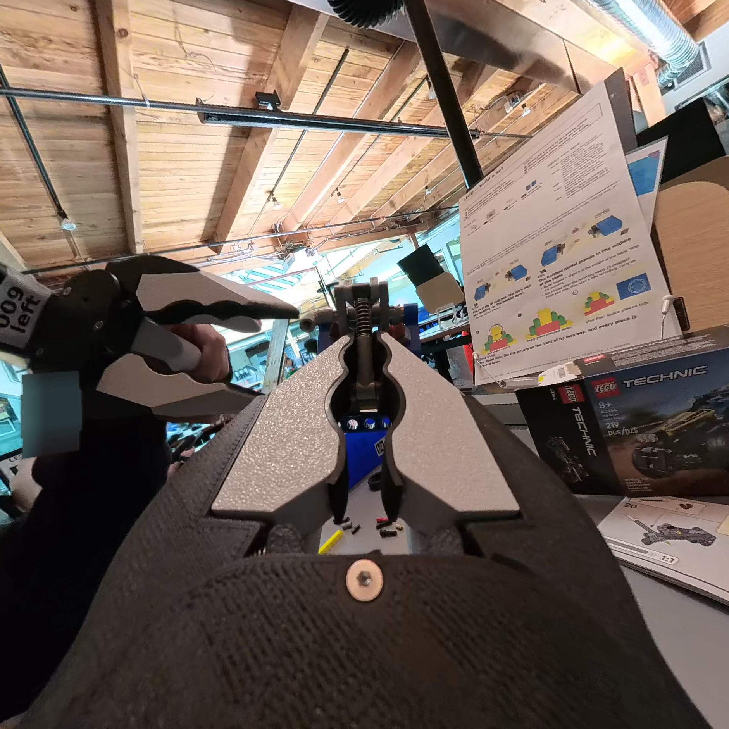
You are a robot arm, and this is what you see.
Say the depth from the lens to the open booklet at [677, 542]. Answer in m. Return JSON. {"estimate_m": 0.264}
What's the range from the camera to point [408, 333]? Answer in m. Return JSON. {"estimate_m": 0.153}
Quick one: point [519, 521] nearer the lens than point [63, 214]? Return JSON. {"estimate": true}
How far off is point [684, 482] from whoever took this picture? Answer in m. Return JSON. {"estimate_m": 0.305}
